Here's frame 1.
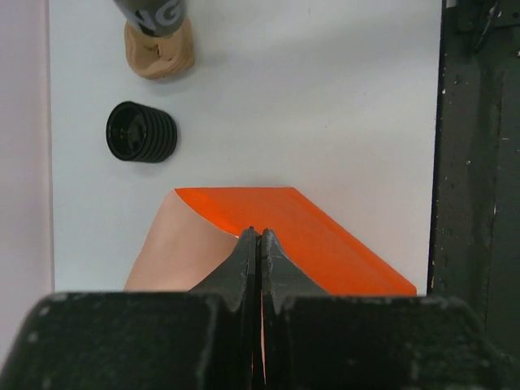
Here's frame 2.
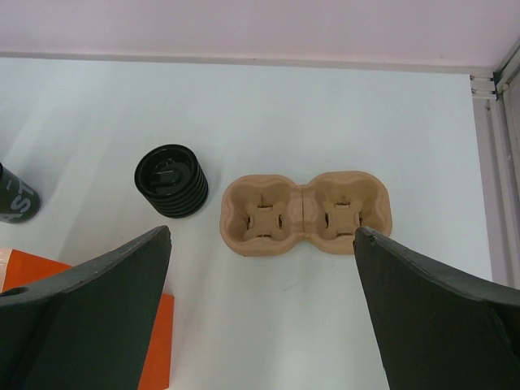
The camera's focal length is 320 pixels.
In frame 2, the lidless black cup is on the left.
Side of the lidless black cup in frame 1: left.
